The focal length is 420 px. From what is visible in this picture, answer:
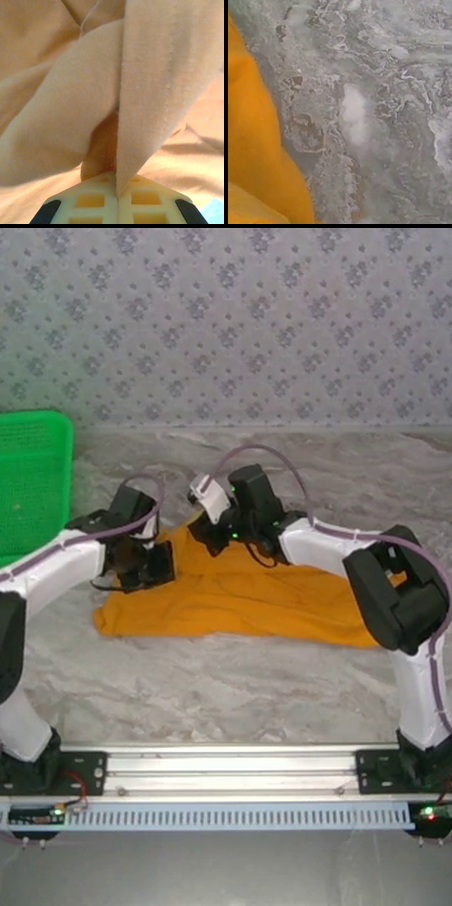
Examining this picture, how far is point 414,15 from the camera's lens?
0.784 ft

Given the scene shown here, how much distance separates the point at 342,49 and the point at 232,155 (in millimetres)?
90

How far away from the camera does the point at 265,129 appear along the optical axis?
0.172 m

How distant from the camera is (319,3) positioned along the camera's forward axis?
24.2 centimetres

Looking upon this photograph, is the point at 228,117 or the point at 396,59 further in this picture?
the point at 396,59

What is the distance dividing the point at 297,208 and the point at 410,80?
9.3 cm

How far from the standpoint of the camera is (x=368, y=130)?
0.668 feet

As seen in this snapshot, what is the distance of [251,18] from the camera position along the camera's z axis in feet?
0.769

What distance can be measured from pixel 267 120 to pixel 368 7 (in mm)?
103

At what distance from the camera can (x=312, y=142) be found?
199 millimetres

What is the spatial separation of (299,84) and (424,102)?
0.202 ft

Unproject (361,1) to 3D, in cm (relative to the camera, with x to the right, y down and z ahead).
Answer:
(1.2, -6.3, 24.3)

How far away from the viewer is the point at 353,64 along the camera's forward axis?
22.2 cm

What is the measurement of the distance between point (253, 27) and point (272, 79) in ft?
0.123

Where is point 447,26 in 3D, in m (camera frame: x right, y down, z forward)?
(0.056, -0.046, 0.236)

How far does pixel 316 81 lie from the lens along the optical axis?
215mm

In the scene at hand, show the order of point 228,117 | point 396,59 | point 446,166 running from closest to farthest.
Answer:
point 228,117, point 446,166, point 396,59

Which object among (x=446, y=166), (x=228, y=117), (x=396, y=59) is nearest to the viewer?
(x=228, y=117)

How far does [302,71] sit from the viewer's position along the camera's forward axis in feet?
0.717

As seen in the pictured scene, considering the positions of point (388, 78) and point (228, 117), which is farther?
point (388, 78)

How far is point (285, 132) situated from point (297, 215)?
0.054m

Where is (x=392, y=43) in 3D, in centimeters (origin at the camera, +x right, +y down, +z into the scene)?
(2.7, -3.6, 22.9)
